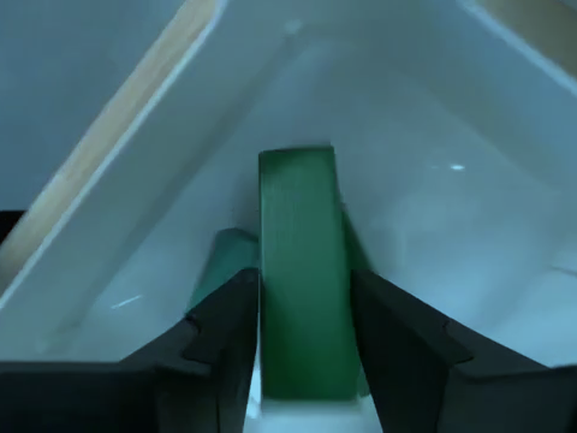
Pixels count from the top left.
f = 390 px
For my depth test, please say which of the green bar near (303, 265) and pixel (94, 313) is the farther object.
Pixel (94, 313)
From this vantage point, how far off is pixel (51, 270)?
11.2 cm
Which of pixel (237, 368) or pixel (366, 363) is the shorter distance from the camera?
Pixel (237, 368)
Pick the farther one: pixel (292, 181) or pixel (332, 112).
Pixel (332, 112)
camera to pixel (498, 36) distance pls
9.7 cm
